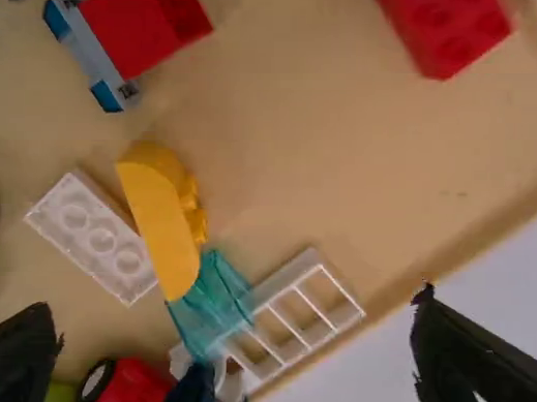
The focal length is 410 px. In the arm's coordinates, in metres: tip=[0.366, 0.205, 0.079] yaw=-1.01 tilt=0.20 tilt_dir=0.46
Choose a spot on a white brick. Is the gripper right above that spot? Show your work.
White brick: pixel (95, 237)
Where the gripper would land: (229, 195)
Gap right in the image ≈ -0.061 m
Gap up in the image ≈ -0.016 m
Image right, in the arm's axes = (cos(yaw), sin(yaw)) = (cos(-1.01), sin(-1.01)) = (0.532, -0.847)
Image up, in the arm's axes = (-sin(yaw), cos(yaw)) = (0.847, 0.532)
Move = gap right × image right + gap up × image up = -0.061 × (0.532, -0.847) + (-0.016) × (0.847, 0.532) = (-0.046, 0.043) m
Goal = tip + move = (0.366, 0.205) + (-0.046, 0.043) = (0.320, 0.248) m
Length of the move = √((-0.046)² + 0.043²) = 0.063 m
Lined up (within 0.02 m)? 0.063 ≥ 0.02, so no
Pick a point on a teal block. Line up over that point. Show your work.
Teal block: pixel (213, 309)
Where the gripper would land: (229, 195)
Gap right in the image ≈ -0.008 m
Gap up in the image ≈ -0.050 m
Image right, in the arm's axes = (cos(yaw), sin(yaw)) = (cos(-1.01), sin(-1.01)) = (0.532, -0.847)
Image up, in the arm's axes = (-sin(yaw), cos(yaw)) = (0.847, 0.532)
Move = gap right × image right + gap up × image up = -0.008 × (0.532, -0.847) + (-0.050) × (0.847, 0.532) = (-0.047, -0.020) m
Goal = tip + move = (0.366, 0.205) + (-0.047, -0.020) = (0.319, 0.185) m
Length of the move = √((-0.047)² + (-0.020)²) = 0.051 m
Lined up already (within 0.02 m)? 0.051 ≥ 0.02, so no
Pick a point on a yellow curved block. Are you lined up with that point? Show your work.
Yellow curved block: pixel (159, 224)
Where the gripper would land: (229, 195)
Gap right in the image ≈ -0.029 m
Gap up in the image ≈ -0.002 m
Image right, in the arm's axes = (cos(yaw), sin(yaw)) = (cos(-1.01), sin(-1.01)) = (0.532, -0.847)
Image up, in the arm's axes = (-sin(yaw), cos(yaw)) = (0.847, 0.532)
Move = gap right × image right + gap up × image up = -0.029 × (0.532, -0.847) + (-0.002) × (0.847, 0.532) = (-0.017, 0.023) m
Goal = tip + move = (0.366, 0.205) + (-0.017, 0.023) = (0.349, 0.228) m
Length of the move = √((-0.017)² + 0.023²) = 0.029 m
Lined up (within 0.02 m)? 0.029 ≥ 0.02, so no
